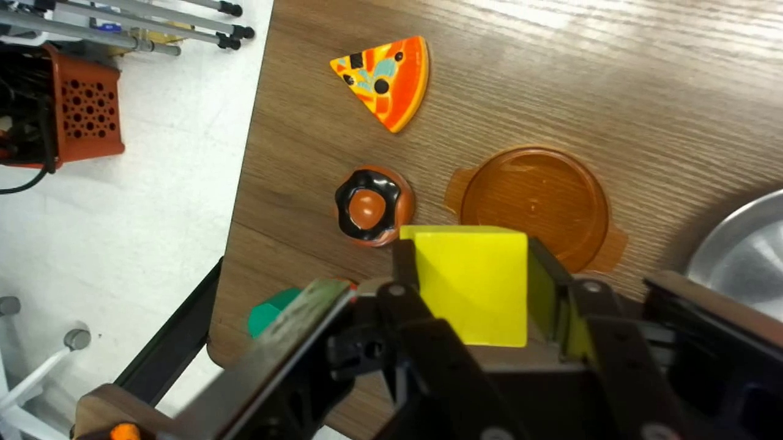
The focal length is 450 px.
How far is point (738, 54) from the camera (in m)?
0.248
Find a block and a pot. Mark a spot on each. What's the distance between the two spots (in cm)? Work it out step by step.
Block: at (473, 289), depth ≈ 15.8 cm
Pot: at (535, 198), depth ≈ 29.5 cm
Gap in the image plane ≈ 7.7 cm
Depth gap = 29.5 - 15.8 = 13.7 cm
Straight-line distance = √(gap in the image plane² + depth gap²) = √(7.7² + 13.7²) = 15.7 cm
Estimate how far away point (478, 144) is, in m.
0.305
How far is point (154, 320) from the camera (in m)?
1.391
